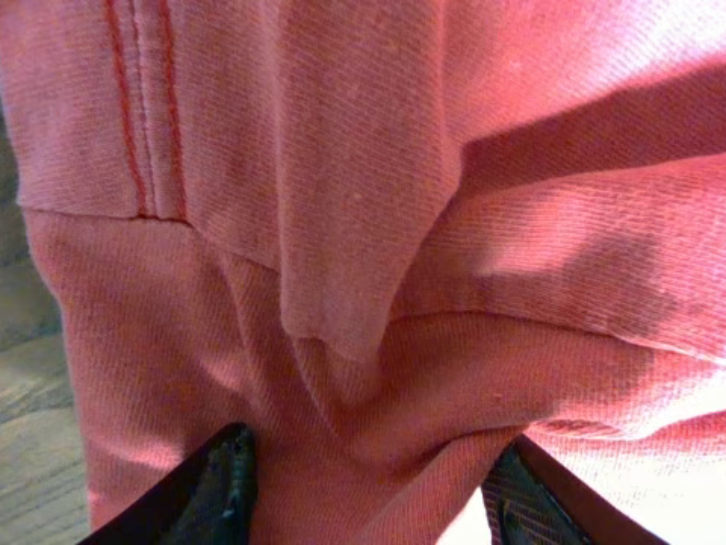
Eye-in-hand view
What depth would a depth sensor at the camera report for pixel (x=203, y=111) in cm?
7.7
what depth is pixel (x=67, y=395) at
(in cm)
9.9
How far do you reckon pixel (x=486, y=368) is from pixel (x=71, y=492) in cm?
9.7
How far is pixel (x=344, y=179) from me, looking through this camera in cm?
7.5
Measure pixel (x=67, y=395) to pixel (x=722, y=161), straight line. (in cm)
12.6
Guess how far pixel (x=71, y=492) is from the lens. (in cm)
11.1
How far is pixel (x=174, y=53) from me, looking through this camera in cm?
7.4
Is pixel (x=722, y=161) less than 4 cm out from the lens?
no
